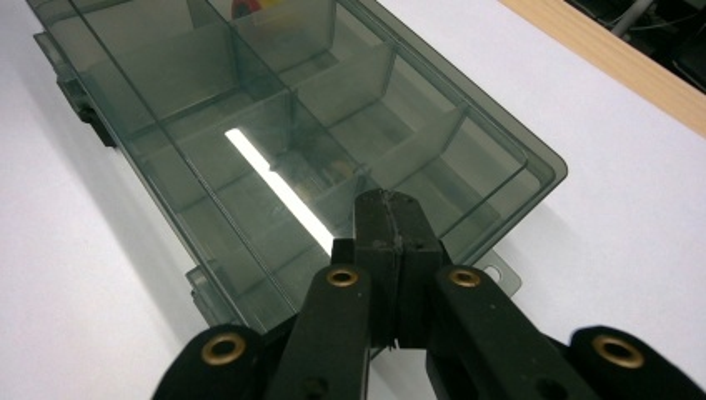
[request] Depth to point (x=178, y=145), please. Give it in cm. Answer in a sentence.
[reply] Its depth is about 13.2 cm.
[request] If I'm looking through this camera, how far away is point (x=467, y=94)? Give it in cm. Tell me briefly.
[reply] About 16.3 cm from the camera.
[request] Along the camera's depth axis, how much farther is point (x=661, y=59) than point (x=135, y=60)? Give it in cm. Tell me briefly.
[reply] Approximately 60.1 cm.
